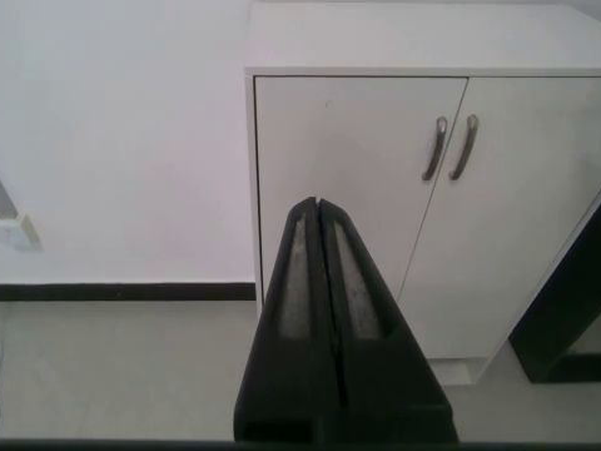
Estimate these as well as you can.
In this image, the depth of point (445, 246) is roughly 73cm.
Measured from the camera, point (261, 135) is 54cm away.
Seen from the camera, of point (575, 171) and point (537, 89) the further one is point (575, 171).
Between point (392, 100) and point (162, 259), the one that lies farther from the camera is point (162, 259).
The depth of point (109, 357) is 111cm.
